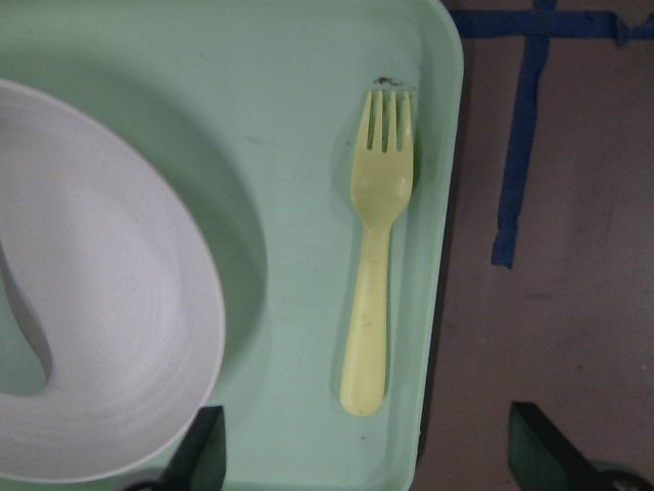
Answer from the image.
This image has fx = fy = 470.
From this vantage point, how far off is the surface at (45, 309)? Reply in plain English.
The surface at (45, 309) sits about 23.2 cm away.
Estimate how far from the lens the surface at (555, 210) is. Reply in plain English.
It's roughly 21.2 cm from the lens.
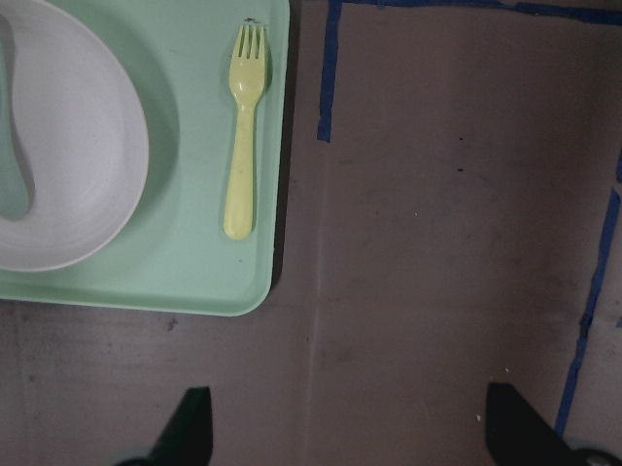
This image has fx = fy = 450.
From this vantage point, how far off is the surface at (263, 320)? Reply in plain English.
The surface at (263, 320) sits about 39.5 cm away.
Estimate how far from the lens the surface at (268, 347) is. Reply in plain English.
It's roughly 40.1 cm from the lens.
